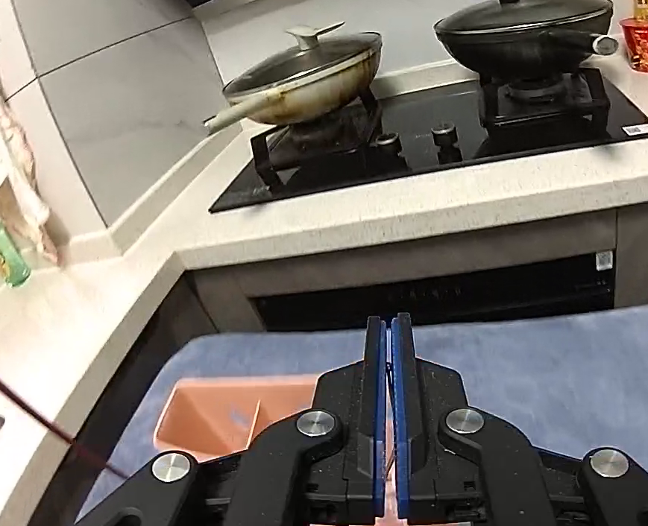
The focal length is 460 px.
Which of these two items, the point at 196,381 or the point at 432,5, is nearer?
the point at 196,381

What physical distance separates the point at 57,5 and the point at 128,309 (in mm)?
561

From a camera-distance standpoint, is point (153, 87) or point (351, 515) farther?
point (153, 87)

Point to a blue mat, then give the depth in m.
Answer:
(611, 425), 0.317 m

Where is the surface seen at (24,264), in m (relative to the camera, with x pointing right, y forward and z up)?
(-0.698, 0.911, -0.022)

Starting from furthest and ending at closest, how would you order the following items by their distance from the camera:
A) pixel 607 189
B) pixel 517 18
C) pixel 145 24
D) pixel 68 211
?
pixel 145 24 > pixel 68 211 > pixel 517 18 > pixel 607 189

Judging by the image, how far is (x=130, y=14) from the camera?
0.831 m

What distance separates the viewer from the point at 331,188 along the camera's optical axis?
0.722m

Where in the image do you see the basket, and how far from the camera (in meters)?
(215, 418), 0.340 meters

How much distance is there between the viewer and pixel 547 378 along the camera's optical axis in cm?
38.5

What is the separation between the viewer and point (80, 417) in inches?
20.33

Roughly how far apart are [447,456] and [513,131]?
705mm

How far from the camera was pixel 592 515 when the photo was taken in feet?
0.186

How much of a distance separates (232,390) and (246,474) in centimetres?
26.4

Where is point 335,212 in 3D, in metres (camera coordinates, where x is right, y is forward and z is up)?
(0.017, 0.658, 0.072)

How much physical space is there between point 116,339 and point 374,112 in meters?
0.671

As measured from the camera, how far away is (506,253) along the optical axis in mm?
605

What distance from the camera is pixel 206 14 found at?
1013 mm

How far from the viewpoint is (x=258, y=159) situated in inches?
34.57
